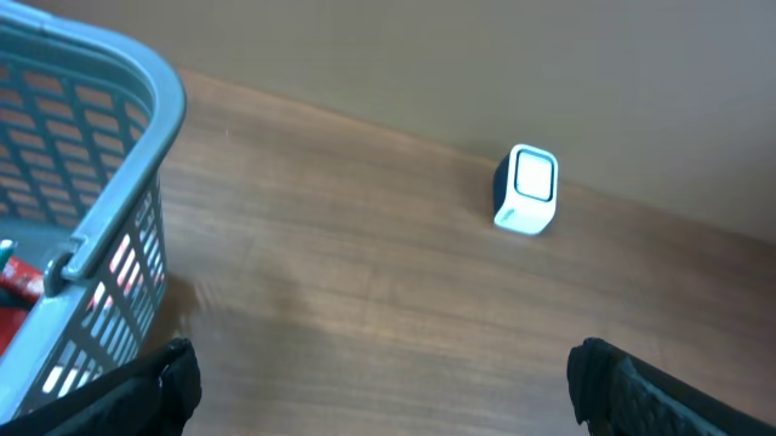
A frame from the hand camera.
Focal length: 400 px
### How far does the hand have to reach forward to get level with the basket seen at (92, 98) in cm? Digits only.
23.3

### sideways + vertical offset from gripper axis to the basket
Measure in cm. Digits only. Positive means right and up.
-22.4, +2.5

